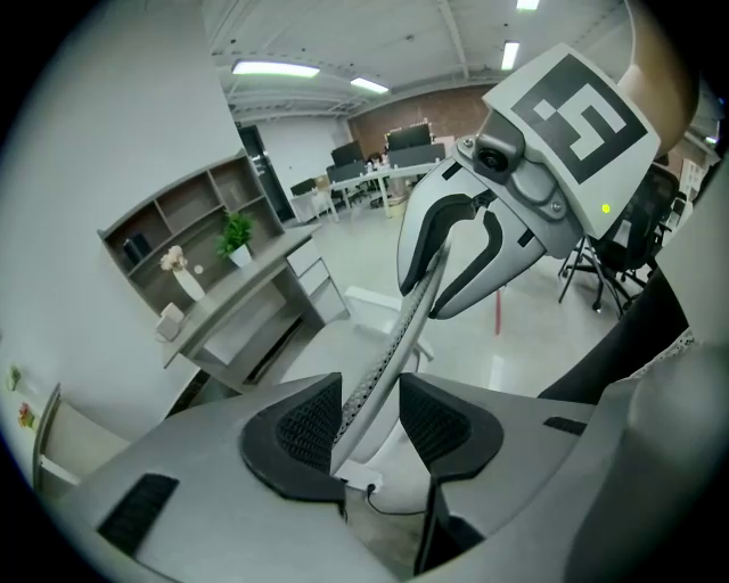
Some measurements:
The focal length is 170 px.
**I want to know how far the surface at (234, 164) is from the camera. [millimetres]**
726

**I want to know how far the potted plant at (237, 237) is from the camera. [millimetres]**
716

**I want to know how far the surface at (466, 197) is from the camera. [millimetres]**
101

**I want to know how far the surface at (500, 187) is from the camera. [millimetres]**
83

